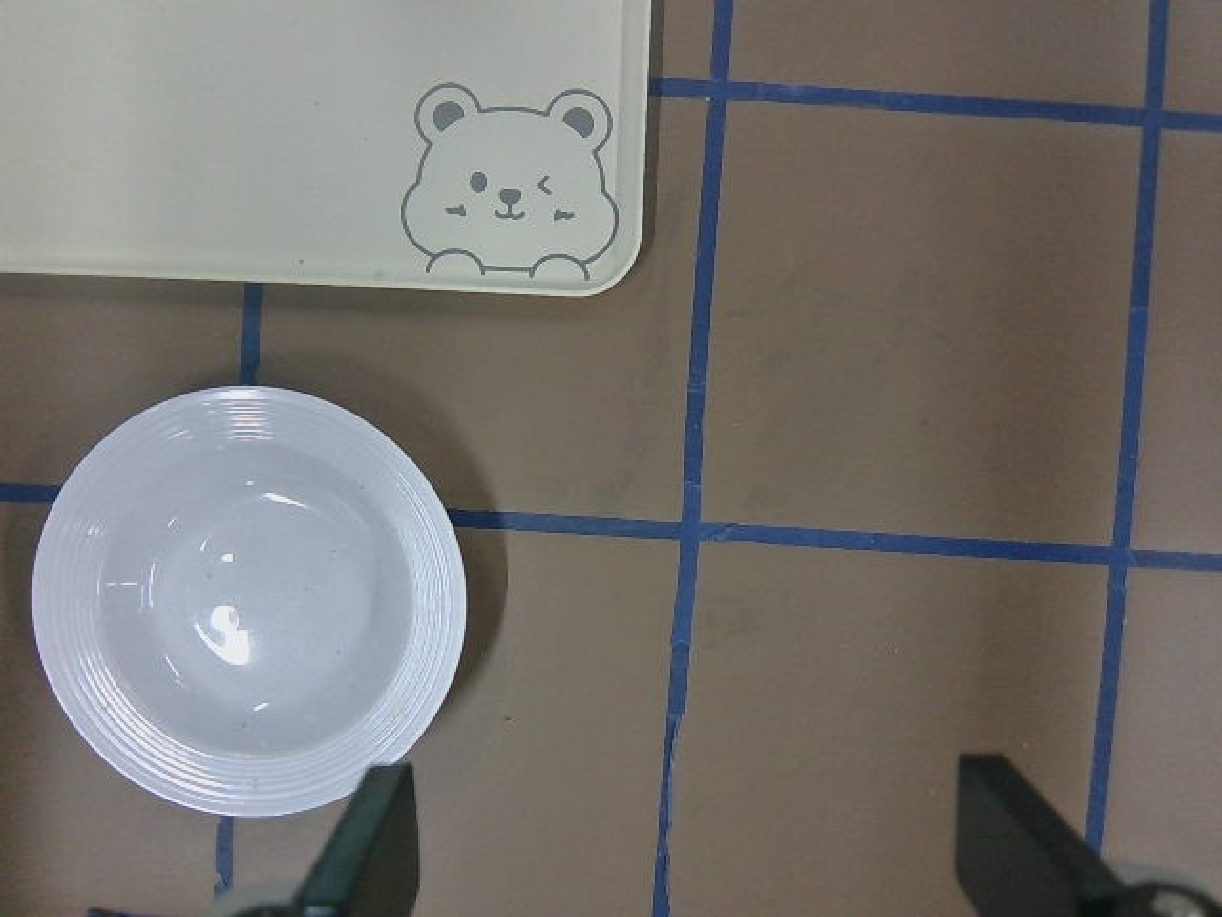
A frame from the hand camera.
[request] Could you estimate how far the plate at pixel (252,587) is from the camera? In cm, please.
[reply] Close to 47.9 cm.
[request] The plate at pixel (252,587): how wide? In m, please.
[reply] I'd estimate 0.221 m.
